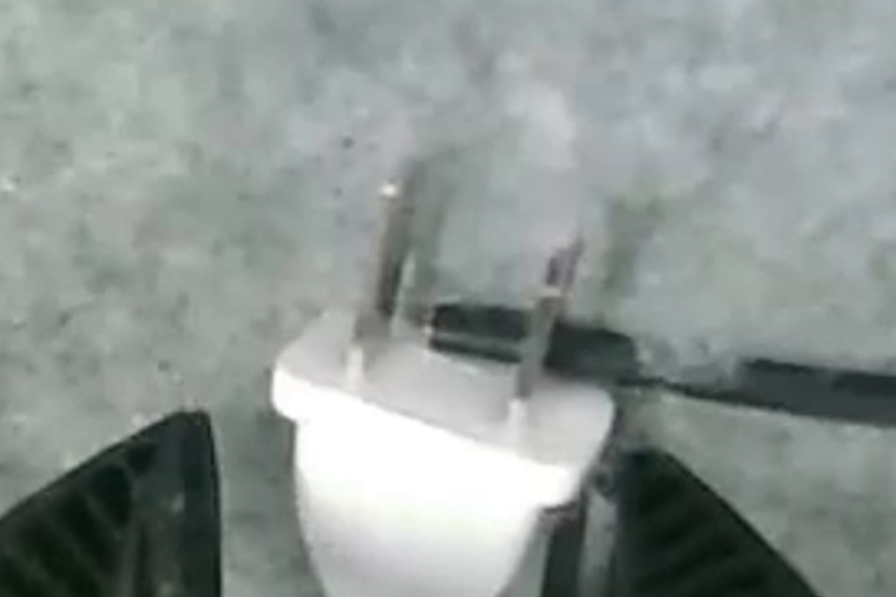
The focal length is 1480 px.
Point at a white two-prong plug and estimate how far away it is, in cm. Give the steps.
Position in the image: (436, 460)
Opposite edges: (273, 401), (528, 547)
Size in the image = √((528 - 273)² + (547 - 401)²) = 294 px
True size ≈ 2.2 cm
Distance from the camera = focal length × true size / size in the image = 1480 × 2.2 / 294 = 11.1 cm
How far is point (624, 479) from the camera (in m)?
0.113
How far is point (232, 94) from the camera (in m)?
0.112
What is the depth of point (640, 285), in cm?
11.5
